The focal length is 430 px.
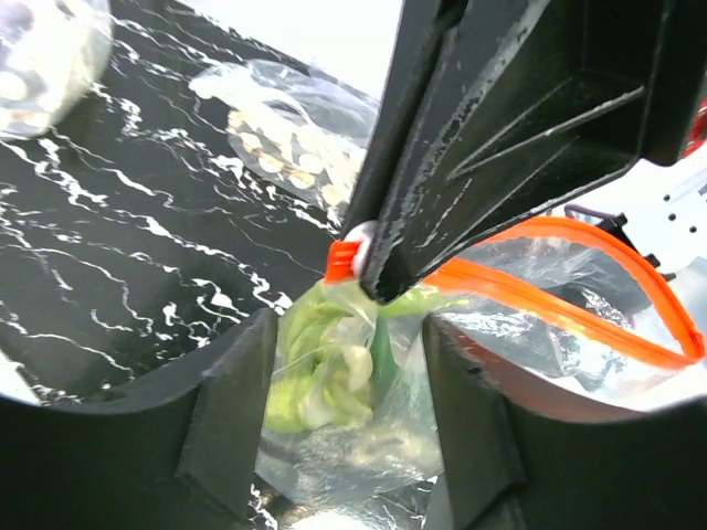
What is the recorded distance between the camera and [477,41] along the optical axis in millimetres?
82

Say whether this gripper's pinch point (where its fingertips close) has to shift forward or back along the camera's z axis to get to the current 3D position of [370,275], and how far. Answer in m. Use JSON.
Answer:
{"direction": "back", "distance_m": 0.039}

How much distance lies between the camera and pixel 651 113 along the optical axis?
0.322 feet

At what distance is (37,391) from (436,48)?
395mm

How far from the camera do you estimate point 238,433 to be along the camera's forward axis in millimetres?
103

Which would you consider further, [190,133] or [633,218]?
[190,133]

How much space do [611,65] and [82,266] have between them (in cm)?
44.5

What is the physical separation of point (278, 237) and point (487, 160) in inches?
15.70

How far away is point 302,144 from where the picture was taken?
1.649 feet

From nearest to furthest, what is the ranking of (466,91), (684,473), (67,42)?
1. (684,473)
2. (466,91)
3. (67,42)

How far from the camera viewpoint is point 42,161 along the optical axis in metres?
0.457

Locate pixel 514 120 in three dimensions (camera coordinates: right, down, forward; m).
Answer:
(0.036, -0.034, 0.097)

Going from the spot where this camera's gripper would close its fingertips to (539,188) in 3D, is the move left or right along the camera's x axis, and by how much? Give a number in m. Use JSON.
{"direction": "right", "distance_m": 0.051}

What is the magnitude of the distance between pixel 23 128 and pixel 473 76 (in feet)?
1.815

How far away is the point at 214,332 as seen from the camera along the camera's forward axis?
1.327 ft

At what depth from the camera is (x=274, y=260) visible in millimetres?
465

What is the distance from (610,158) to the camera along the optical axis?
0.112 m

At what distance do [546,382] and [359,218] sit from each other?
0.195 ft

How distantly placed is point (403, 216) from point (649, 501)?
0.233 ft

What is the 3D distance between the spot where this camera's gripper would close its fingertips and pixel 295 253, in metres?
0.336

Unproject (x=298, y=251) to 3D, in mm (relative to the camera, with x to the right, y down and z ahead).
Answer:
(-62, -20, 479)

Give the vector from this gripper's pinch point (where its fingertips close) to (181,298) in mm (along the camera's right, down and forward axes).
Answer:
(-165, 9, 264)

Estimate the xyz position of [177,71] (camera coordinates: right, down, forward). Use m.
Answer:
(-0.246, -0.274, 0.590)

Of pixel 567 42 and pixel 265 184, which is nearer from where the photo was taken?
pixel 567 42

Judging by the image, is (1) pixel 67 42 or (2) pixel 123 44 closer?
(1) pixel 67 42

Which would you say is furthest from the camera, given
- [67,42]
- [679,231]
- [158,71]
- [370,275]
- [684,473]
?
[158,71]

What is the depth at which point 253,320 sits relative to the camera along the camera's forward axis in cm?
13.3
